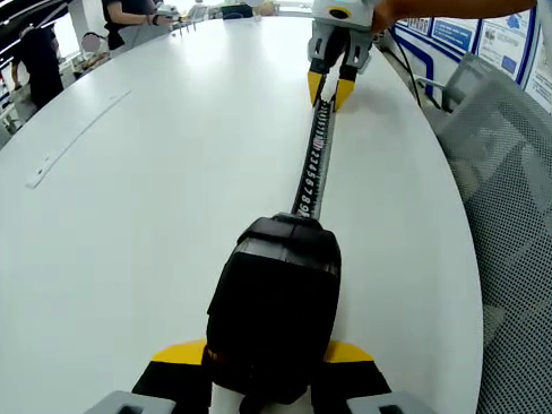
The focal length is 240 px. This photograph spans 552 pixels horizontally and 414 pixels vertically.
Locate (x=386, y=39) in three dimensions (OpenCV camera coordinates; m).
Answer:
(2.061, -3.206, 3.316)

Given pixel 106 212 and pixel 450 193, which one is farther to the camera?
pixel 450 193

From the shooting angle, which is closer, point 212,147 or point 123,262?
point 123,262

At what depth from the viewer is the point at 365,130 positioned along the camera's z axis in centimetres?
28.8

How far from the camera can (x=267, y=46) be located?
0.582m

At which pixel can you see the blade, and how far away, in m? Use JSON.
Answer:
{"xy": [316, 160], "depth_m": 0.234}

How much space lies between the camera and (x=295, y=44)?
611 millimetres

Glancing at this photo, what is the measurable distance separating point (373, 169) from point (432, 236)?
9.4 cm

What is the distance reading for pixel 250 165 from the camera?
0.237 metres

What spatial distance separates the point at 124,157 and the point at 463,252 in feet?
1.291

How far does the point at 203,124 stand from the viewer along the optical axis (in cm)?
29.0

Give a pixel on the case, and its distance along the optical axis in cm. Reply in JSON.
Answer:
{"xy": [276, 301], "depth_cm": 7.0}

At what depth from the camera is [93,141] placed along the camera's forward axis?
0.953 feet

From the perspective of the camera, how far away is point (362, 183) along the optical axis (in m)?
0.225

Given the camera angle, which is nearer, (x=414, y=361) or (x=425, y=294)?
(x=414, y=361)

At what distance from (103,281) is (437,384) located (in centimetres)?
27.8

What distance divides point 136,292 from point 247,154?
0.563ft

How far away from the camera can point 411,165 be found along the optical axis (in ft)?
0.814

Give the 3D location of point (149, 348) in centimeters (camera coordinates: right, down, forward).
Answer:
(-8.7, 9.6, 12.7)
